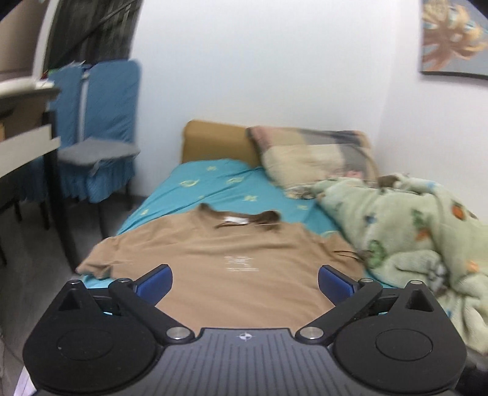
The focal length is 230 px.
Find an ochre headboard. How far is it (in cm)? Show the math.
Pixel: (206, 140)
Opposite edges: (183, 141), (254, 145)
Apparent size = sqrt((254 - 183)**2 + (145 - 141)**2) = 71 px
True size ~ 34.9 cm
Depth = focal length * true size / apparent size = 230 * 34.9 / 71 = 113.1 cm
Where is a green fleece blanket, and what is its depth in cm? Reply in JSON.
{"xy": [409, 230], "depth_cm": 46.1}
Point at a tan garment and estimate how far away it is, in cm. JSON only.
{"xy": [249, 275], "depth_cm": 41.6}
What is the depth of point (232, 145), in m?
1.06
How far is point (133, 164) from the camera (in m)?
1.17
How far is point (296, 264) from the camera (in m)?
0.49
